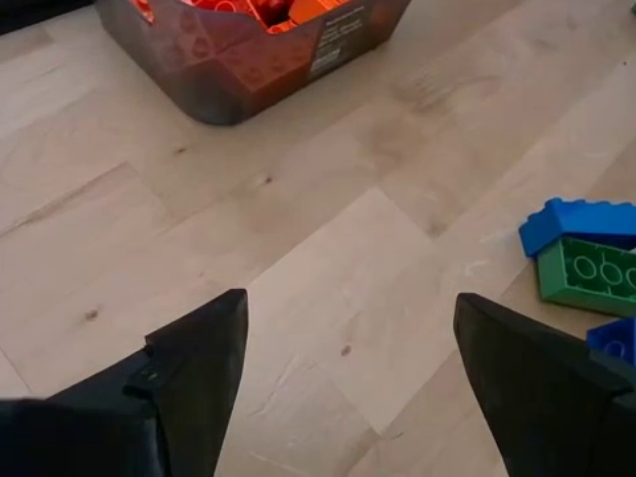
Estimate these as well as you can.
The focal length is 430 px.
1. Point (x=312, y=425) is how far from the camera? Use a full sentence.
Point (x=312, y=425) is at a depth of 0.194 metres.
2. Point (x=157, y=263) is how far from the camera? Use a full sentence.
Point (x=157, y=263) is at a depth of 0.213 metres.
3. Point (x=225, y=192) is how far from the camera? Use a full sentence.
Point (x=225, y=192) is at a depth of 0.238 metres.
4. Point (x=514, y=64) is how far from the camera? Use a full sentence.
Point (x=514, y=64) is at a depth of 0.339 metres.
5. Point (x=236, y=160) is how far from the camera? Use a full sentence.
Point (x=236, y=160) is at a depth of 0.248 metres.
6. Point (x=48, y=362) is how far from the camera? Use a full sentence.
Point (x=48, y=362) is at a depth of 0.184 metres.
